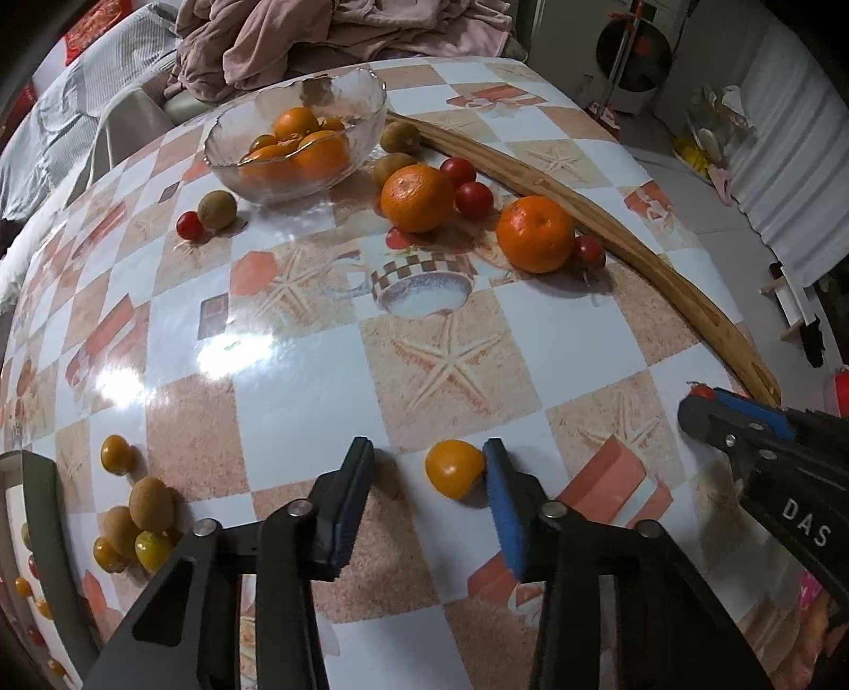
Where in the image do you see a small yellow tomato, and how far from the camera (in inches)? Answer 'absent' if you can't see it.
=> x=454, y=467, 4 in
